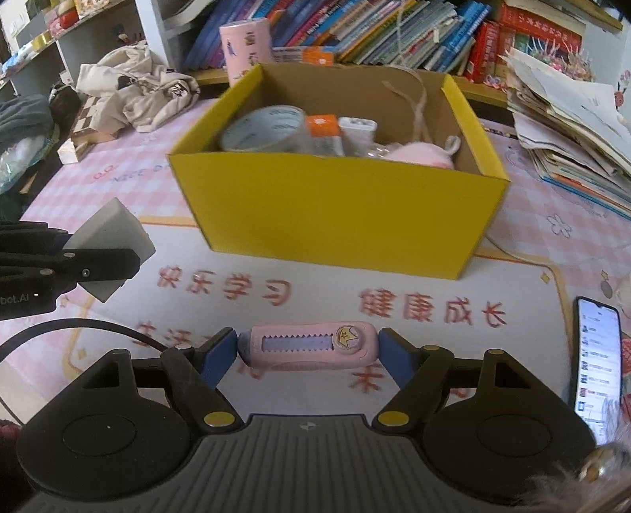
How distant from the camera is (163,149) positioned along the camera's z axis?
42.6 cm

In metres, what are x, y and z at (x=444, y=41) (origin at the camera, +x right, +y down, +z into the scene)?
(0.258, -0.425, 0.429)

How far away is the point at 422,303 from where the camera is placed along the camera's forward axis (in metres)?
0.245

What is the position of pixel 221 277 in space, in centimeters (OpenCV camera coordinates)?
(-8.9, 1.9, 27.1)

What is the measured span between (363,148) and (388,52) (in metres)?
0.324

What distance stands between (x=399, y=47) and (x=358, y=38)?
0.084m

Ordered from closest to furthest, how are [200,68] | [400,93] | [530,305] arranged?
1. [530,305]
2. [400,93]
3. [200,68]

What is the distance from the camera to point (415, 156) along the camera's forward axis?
247mm

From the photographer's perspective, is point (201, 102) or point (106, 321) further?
point (201, 102)

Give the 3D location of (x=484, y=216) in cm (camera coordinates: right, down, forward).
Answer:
(12.3, -2.9, 18.8)

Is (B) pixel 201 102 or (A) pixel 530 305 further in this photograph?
(B) pixel 201 102

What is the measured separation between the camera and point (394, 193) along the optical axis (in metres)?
0.189

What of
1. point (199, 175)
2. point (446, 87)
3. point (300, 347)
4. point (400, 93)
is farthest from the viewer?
point (400, 93)

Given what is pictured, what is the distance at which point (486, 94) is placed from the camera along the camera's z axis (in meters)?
0.447

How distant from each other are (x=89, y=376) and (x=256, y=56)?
49.9 cm

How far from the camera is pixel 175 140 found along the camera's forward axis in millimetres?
441

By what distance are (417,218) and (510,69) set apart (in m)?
0.461

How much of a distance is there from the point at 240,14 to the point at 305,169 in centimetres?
54.1

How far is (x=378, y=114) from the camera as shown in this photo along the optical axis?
0.346 m

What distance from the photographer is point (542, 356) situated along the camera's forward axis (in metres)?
0.202

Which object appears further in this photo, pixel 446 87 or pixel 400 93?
pixel 400 93

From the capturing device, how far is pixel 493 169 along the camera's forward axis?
0.178 m

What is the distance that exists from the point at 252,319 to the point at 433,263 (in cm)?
16.2
